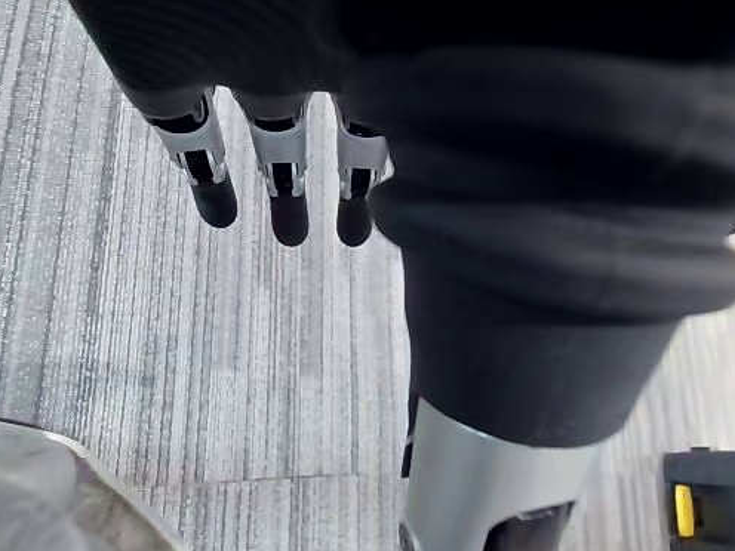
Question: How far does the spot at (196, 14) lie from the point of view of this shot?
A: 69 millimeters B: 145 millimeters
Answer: A: 69 millimeters

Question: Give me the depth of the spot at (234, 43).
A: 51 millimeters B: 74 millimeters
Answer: B: 74 millimeters

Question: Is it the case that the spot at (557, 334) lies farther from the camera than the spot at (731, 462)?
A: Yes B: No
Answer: B: No

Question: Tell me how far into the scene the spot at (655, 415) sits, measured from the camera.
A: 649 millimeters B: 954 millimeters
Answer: B: 954 millimeters

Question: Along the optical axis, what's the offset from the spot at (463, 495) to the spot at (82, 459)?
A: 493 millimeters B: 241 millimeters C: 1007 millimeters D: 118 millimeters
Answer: B: 241 millimeters

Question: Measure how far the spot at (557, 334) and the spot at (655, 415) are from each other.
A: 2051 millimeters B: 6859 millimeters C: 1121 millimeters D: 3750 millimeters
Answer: C: 1121 millimeters

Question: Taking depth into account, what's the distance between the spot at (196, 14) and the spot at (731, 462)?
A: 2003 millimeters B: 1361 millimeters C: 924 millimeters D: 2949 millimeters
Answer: B: 1361 millimeters

